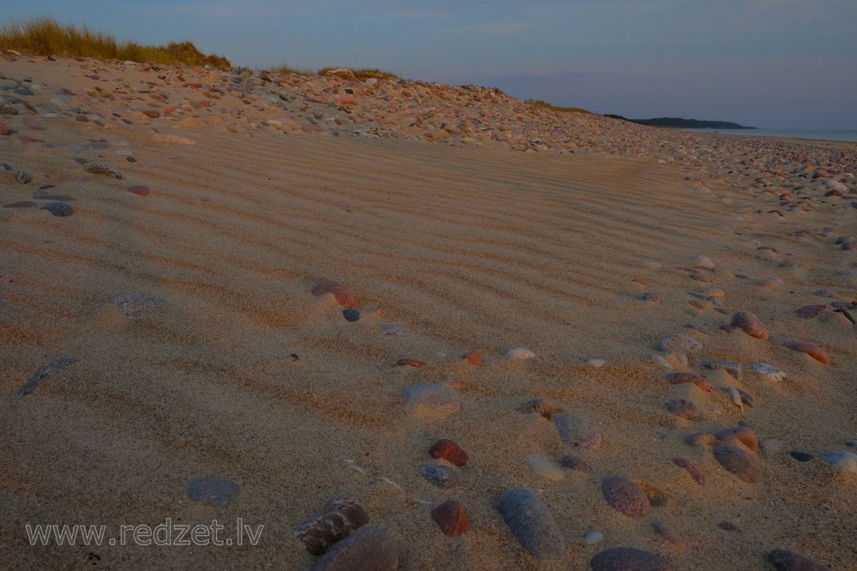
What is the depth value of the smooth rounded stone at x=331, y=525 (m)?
About 0.912 metres.
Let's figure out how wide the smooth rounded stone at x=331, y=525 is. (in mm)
About 42 millimetres.
